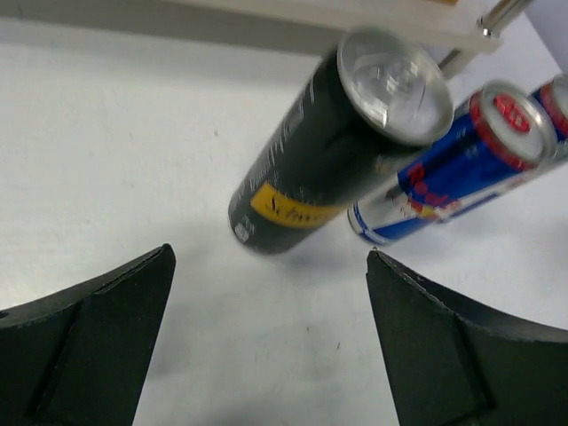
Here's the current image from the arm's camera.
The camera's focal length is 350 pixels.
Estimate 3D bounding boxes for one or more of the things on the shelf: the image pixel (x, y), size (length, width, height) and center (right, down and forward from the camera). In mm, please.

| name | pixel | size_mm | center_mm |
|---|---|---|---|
| black beverage can | [377, 100] | [57, 51, 146] | [14, -19, 191] |

